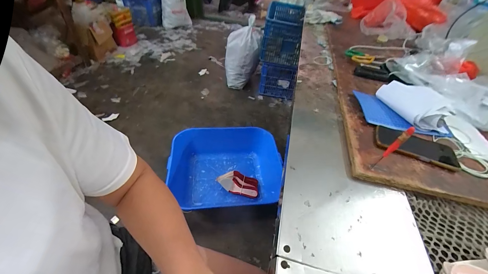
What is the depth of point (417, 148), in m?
0.455
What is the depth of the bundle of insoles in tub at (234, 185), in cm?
116.7
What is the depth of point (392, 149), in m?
0.370
